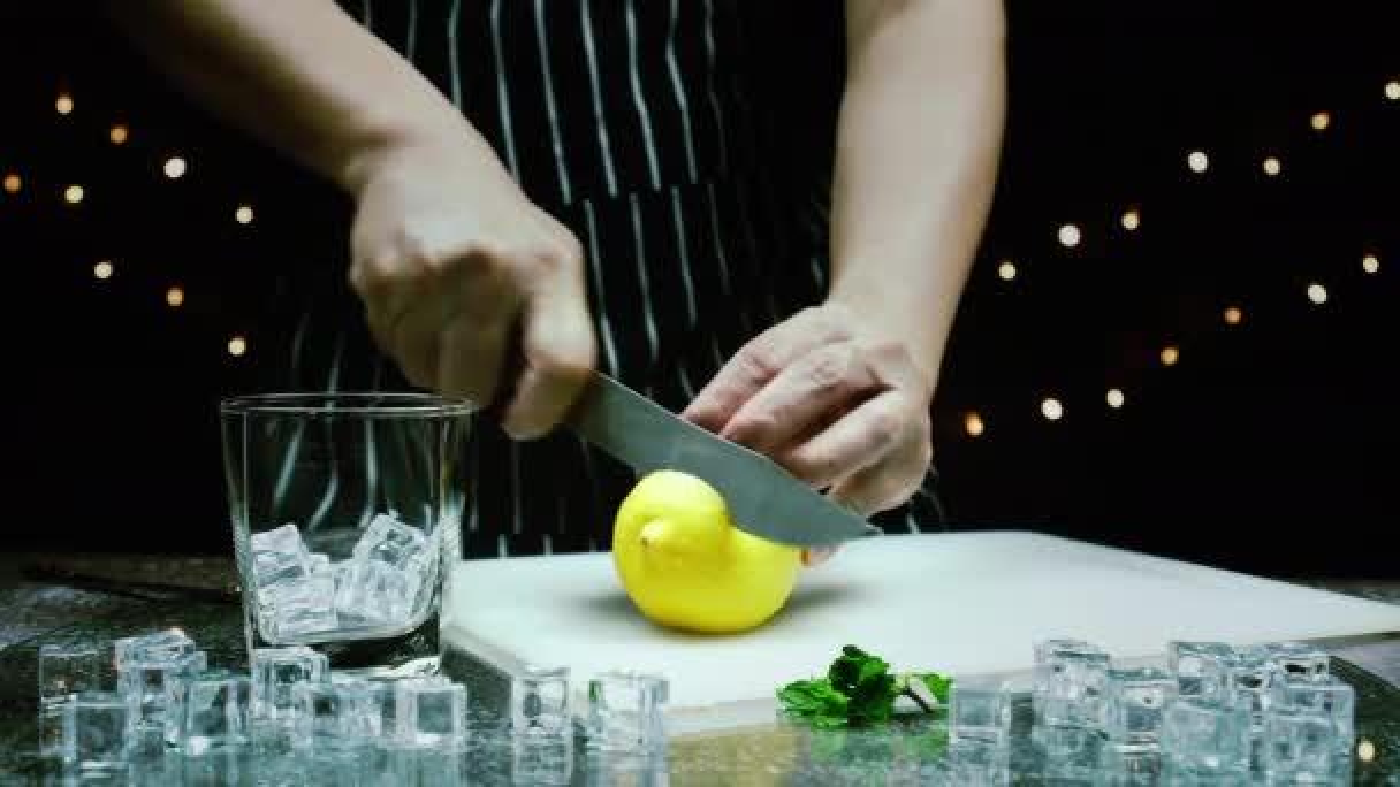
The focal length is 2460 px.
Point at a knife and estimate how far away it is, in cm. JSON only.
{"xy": [714, 465], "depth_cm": 93.7}
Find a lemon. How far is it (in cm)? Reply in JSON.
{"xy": [696, 558], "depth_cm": 96.1}
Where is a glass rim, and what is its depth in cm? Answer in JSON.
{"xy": [348, 403], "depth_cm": 90.7}
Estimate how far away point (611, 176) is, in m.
1.219
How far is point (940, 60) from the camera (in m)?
1.252
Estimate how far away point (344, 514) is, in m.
0.853
